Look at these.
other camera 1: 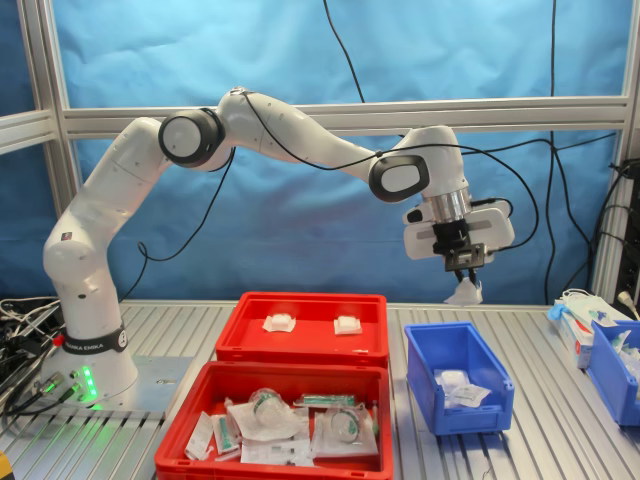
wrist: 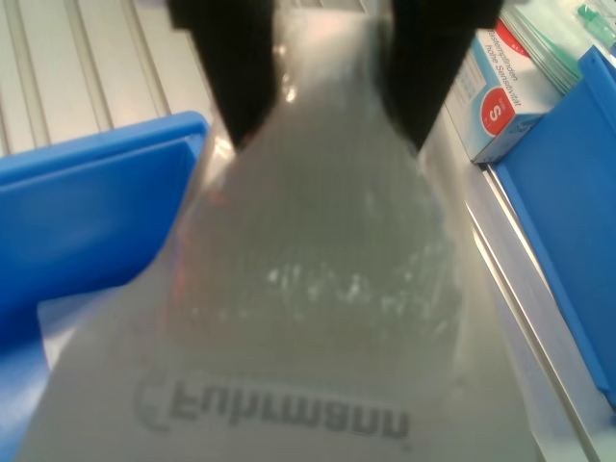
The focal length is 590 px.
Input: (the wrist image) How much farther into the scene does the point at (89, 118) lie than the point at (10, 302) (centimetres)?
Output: The point at (89, 118) sits 8.7 centimeters further back.
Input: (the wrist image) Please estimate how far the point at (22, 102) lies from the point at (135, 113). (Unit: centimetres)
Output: Estimated: 6.9 centimeters.
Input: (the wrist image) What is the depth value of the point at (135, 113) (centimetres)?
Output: The camera is 40.2 centimeters from the point at (135, 113).
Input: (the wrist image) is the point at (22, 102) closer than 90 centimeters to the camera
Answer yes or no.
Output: yes
